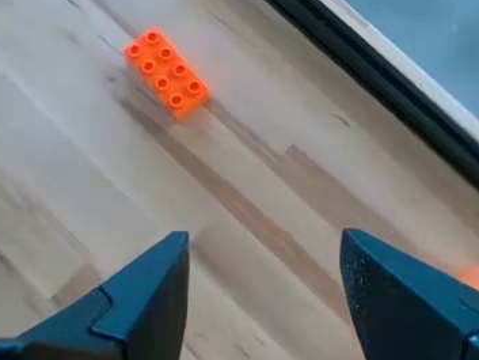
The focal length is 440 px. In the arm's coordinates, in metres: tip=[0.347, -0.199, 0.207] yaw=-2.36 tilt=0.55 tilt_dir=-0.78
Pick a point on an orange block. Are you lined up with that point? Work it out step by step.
Orange block: pixel (166, 69)
Going straight down, the gripper lands at: (243, 253)
Offset right in the picture ≈ -0.056 m
Offset up in the picture ≈ 0.129 m
Picture right, in the arm's axes = (cos(yaw), sin(yaw)) = (cos(-2.36), sin(-2.36)) = (-0.710, -0.704)
Picture up, in the arm's axes = (-sin(yaw), cos(yaw)) = (0.704, -0.710)
Move = offset right × picture right + offset up × picture up = -0.056 × (-0.710, -0.704) + 0.129 × (0.704, -0.710) = (0.131, -0.052) m
New position = tip + move = (0.347, -0.199) + (0.131, -0.052) = (0.478, -0.251) m
Distance to move = √(0.131² + (-0.052)²) = 0.141 m
Lined up (within 0.02 m)? 0.141 ≥ 0.02, so no
